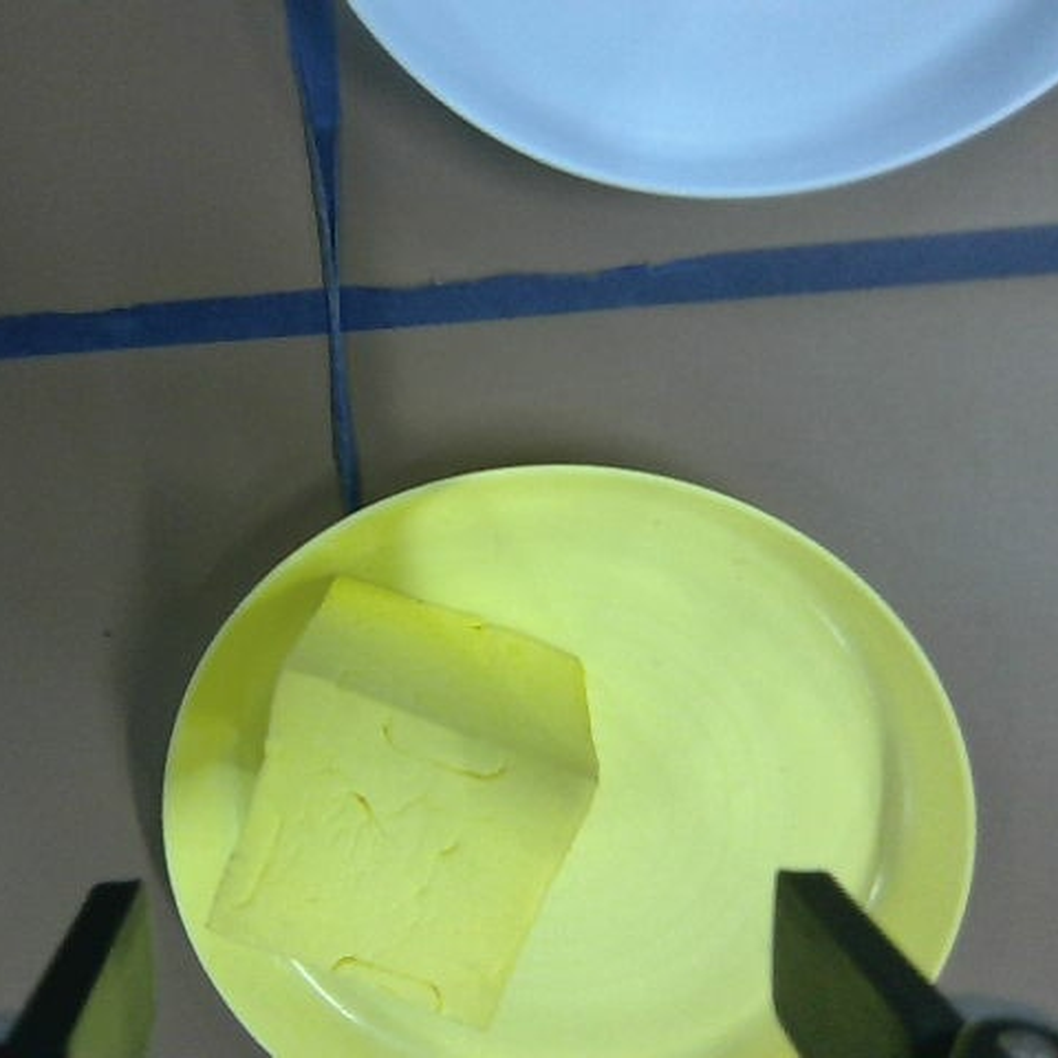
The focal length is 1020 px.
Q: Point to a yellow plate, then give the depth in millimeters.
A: (770, 730), 248 mm
